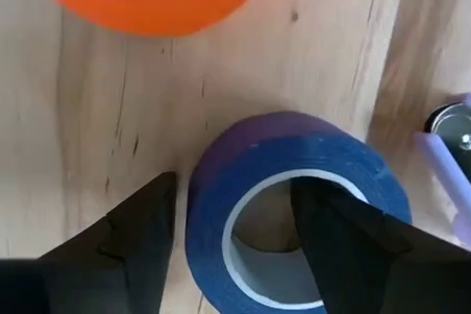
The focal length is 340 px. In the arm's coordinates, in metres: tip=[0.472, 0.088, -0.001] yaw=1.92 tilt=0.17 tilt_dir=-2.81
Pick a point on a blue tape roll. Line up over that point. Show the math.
Blue tape roll: at (279, 146)
Where the gripper would land: (238, 184)
Error right in the image ≈ 0.008 m
Error up in the image ≈ 0.018 m
Image right, in the arm's axes = (cos(yaw), sin(yaw)) = (cos(1.92), sin(1.92)) = (-0.342, 0.940)
Image up, in the arm's axes = (-sin(yaw), cos(yaw)) = (-0.940, -0.342)
Move = error right × image right + error up × image up = 0.008 × (-0.342, 0.940) + 0.018 × (-0.940, -0.342) = (-0.020, 0.001) m
Target = tip + move = (0.472, 0.088) + (-0.020, 0.001) = (0.452, 0.089) m
Distance to move = √((-0.020)² + 0.001²) = 0.02002 m
Already lined up (within 0.02 m)? 0.02002 ≥ 0.02, so no
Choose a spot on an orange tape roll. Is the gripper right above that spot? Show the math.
Orange tape roll: at (173, 7)
Where the gripper would land: (238, 184)
Error right in the image ≈ -0.018 m
Error up in the image ≈ 0.051 m
Image right, in the arm's axes = (cos(yaw), sin(yaw)) = (cos(1.92), sin(1.92)) = (-0.342, 0.940)
Image up, in the arm's axes = (-sin(yaw), cos(yaw)) = (-0.940, -0.342)
Move = error right × image right + error up × image up = -0.018 × (-0.342, 0.940) + 0.051 × (-0.940, -0.342) = (-0.042, -0.034) m
Target = tip + move = (0.472, 0.088) + (-0.042, -0.034) = (0.430, 0.054) m
Distance to move = √((-0.042)² + (-0.034)²) = 0.054 m
Lined up (within 0.02 m)? 0.054 ≥ 0.02, so no
